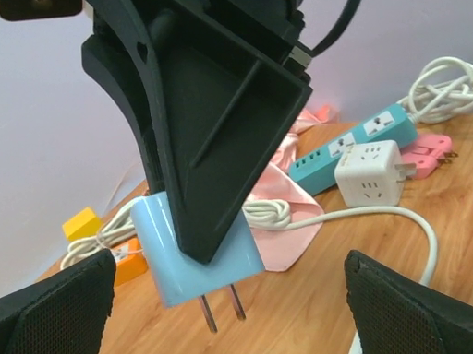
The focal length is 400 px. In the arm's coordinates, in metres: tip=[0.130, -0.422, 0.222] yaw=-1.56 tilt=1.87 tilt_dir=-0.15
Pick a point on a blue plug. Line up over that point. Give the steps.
Blue plug: at (187, 278)
Spot straight below the gripper: (229, 253)
Offset right in the picture ≈ -0.016 m
Offset up in the picture ≈ -0.008 m
Picture right, in the arm's axes = (cos(yaw), sin(yaw)) = (cos(-1.56), sin(-1.56)) = (0.011, -1.000)
Picture up, in the arm's axes = (-sin(yaw), cos(yaw)) = (1.000, 0.011)
Move = offset right × picture right + offset up × picture up = -0.016 × (0.011, -1.000) + (-0.008) × (1.000, 0.011) = (-0.008, 0.016) m
Goal = tip + move = (0.130, -0.422) + (-0.008, 0.016) = (0.122, -0.406) m
Length of the move = √((-0.008)² + 0.016²) = 0.018 m
Lined up already (within 0.02 m)? 0.018 < 0.02, so yes
